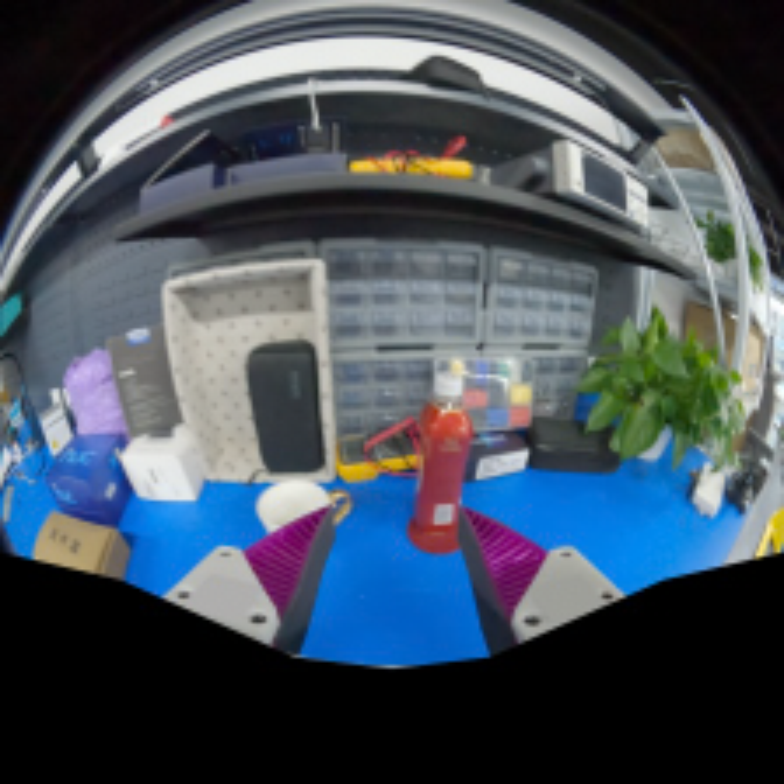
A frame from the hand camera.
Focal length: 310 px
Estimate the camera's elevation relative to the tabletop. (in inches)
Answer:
13.5 inches
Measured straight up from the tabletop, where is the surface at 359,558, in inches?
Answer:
0.0 inches
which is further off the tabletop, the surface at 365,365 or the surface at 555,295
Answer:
the surface at 555,295
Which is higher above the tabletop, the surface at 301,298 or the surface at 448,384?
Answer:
the surface at 301,298
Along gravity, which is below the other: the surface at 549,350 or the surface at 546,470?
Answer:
the surface at 546,470
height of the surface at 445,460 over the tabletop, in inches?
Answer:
5.4 inches
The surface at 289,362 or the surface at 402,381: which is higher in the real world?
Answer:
the surface at 289,362
